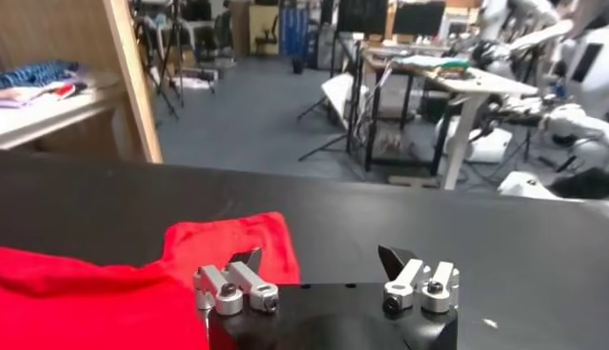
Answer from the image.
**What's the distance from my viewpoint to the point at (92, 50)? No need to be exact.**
126 cm

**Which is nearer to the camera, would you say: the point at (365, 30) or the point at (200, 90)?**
The point at (365, 30)

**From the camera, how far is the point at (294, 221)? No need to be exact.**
42 cm

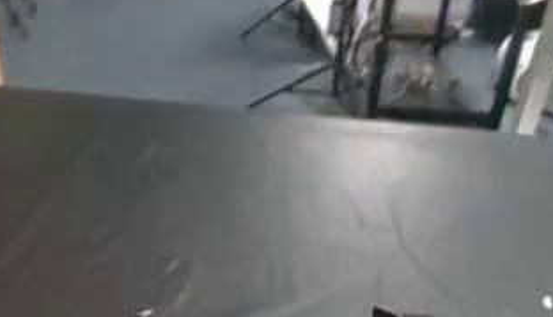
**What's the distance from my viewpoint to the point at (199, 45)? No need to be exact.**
332 cm

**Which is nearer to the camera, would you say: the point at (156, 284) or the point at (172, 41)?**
The point at (156, 284)

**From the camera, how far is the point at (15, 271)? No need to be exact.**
37 cm

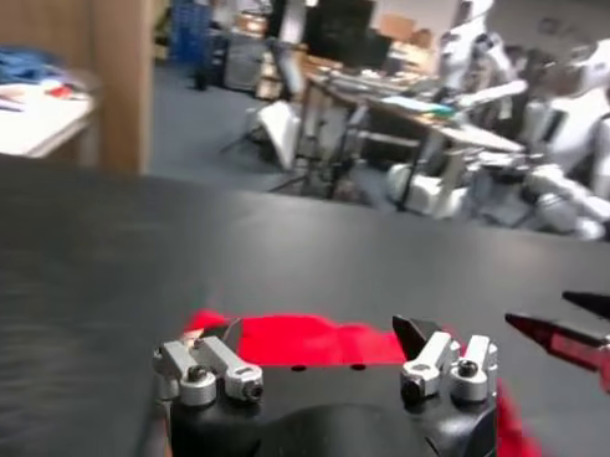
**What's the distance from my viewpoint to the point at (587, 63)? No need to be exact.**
175 cm

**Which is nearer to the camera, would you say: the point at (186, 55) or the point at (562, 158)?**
The point at (562, 158)

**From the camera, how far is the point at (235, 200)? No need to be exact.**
61 cm

